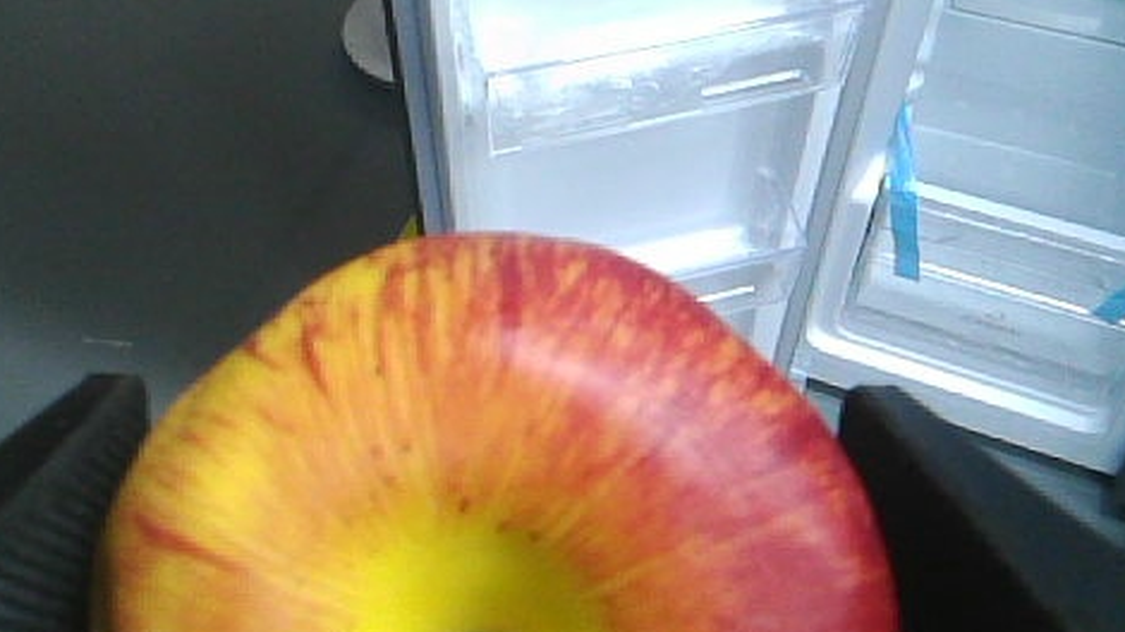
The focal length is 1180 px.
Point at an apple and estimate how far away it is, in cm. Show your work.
Location: (494, 520)
Edges: (113, 508), (867, 508)
Apparent span = 867 - 113 = 754 px
True span: about 6.0 cm
Distance from the camera = focal length * true span / apparent span = 1180 * 6.0 / 754 = 9.4 cm
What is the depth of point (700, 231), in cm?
106.3
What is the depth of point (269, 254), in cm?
163.1
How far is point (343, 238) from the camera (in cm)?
164.2
